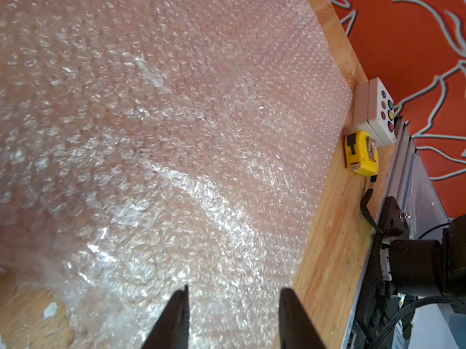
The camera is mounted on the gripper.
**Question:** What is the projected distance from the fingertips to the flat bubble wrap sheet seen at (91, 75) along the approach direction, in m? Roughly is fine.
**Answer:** 0.11 m

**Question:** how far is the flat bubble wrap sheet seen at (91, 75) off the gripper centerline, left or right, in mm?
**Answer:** 88 mm to the left

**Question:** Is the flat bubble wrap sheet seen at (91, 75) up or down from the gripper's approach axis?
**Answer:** up

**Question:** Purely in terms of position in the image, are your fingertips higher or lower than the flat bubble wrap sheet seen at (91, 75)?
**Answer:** lower

